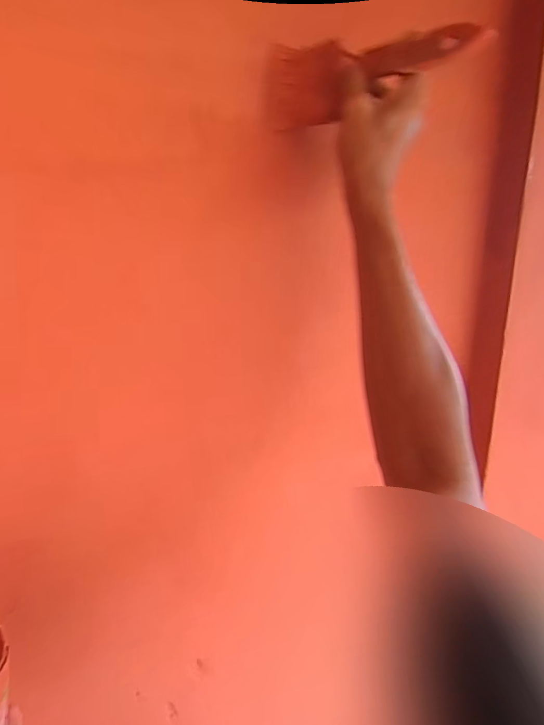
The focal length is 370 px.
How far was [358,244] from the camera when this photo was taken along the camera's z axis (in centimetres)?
33.4

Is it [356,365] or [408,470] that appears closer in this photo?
[408,470]

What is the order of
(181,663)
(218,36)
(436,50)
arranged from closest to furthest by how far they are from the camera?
(436,50), (218,36), (181,663)

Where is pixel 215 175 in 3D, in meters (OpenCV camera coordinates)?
(-0.059, -0.194, 0.383)

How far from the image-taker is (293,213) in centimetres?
37.1

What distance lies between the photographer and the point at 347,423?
1.164ft

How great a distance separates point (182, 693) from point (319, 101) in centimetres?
69.2

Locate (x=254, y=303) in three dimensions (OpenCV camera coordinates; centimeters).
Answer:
(-1.9, -6.5, 40.9)

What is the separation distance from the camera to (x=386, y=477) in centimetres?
32.9

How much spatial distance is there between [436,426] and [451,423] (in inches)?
0.44

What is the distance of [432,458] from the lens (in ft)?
0.957

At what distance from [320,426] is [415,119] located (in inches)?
11.16

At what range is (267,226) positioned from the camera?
386mm

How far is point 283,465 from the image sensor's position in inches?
16.31

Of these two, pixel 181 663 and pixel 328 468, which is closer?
pixel 328 468

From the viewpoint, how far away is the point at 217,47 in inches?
13.86

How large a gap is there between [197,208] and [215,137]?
0.070 m

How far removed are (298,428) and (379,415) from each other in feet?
0.325

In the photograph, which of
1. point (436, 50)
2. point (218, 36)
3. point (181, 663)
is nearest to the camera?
point (436, 50)

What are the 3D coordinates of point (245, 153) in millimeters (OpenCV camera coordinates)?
(-27, -209, 369)

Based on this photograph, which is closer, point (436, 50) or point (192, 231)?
point (436, 50)

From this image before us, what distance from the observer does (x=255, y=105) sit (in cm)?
35.9

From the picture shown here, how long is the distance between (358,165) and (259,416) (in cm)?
26.9
